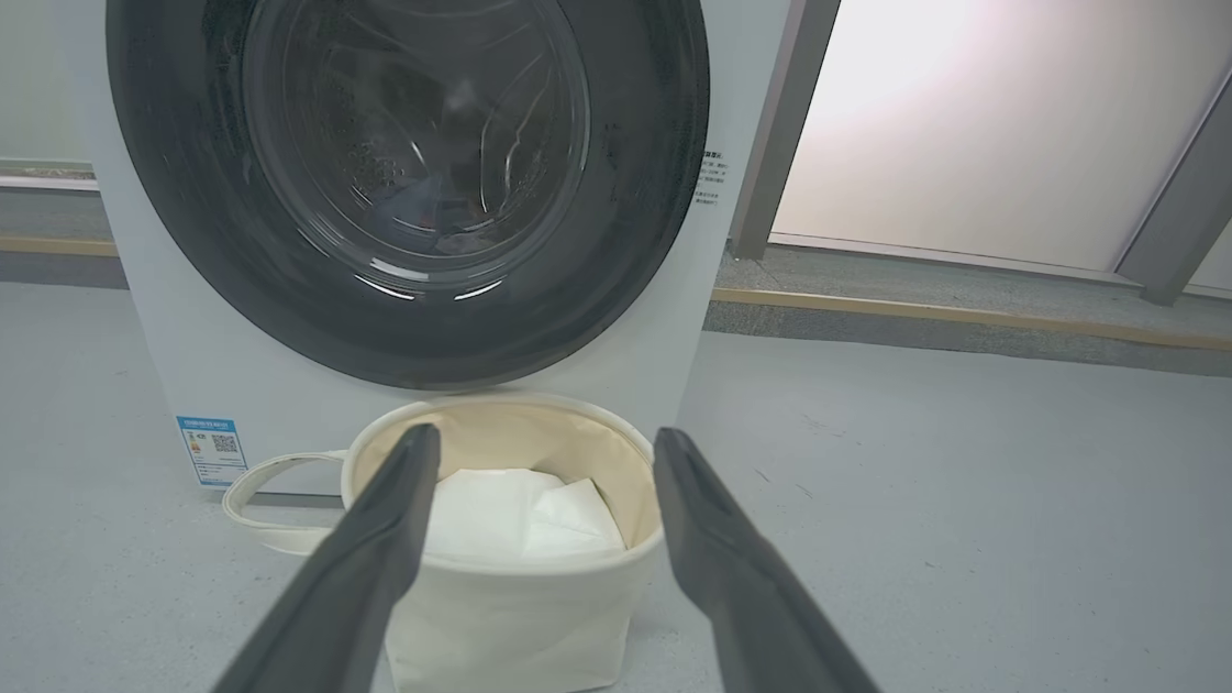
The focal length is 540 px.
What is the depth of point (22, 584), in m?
0.616
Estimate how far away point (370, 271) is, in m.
0.559
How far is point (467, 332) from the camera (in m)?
0.559
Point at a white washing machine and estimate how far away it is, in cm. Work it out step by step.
Location: (539, 205)
Endpoints: (117, 243), (723, 243)
Size in the image = 723 - 117 = 606 px
Actual size ≈ 60.5 cm
Distance from the camera = focal length × actual size / size in the image = 540 × 60.5 / 606 = 53.9 cm
